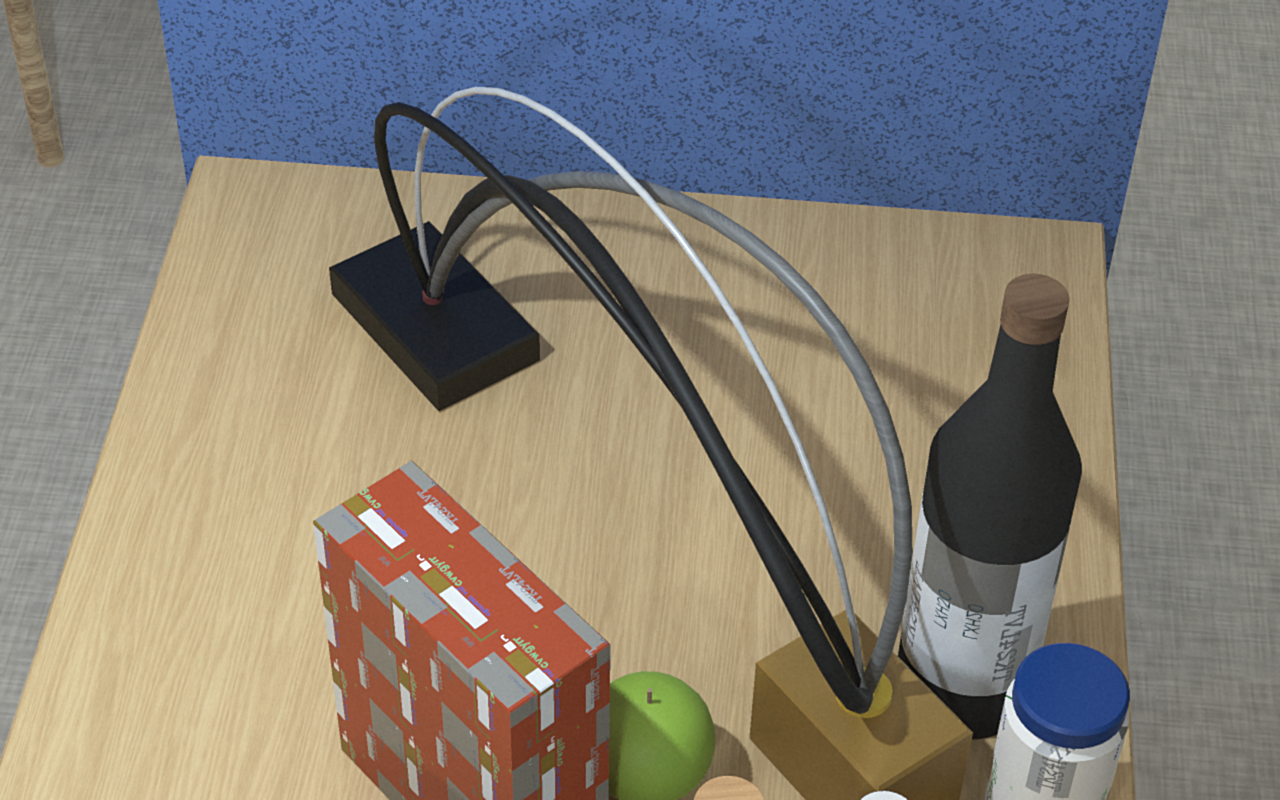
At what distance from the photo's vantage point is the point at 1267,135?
8.650 feet

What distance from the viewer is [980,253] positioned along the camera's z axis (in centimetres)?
159.0

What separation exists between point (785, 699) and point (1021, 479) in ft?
0.586

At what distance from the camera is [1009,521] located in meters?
1.193

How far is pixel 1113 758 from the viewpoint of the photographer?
1.218 meters

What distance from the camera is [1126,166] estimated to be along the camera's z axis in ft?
5.165

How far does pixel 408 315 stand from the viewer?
150.3 cm

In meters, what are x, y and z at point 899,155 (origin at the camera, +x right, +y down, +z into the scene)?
(0.169, -0.159, 1.585)

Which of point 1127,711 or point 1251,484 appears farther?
point 1251,484

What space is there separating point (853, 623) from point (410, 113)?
366 mm

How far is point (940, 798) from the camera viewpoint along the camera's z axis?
1.272 metres

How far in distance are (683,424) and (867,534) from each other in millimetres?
137

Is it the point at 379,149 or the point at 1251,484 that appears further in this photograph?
the point at 1251,484

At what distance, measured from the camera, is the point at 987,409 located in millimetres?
1177

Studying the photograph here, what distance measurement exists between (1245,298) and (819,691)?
133.7cm

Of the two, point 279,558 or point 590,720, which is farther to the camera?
point 279,558

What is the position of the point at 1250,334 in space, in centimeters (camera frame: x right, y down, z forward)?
(60.8, -6.5, 242.9)
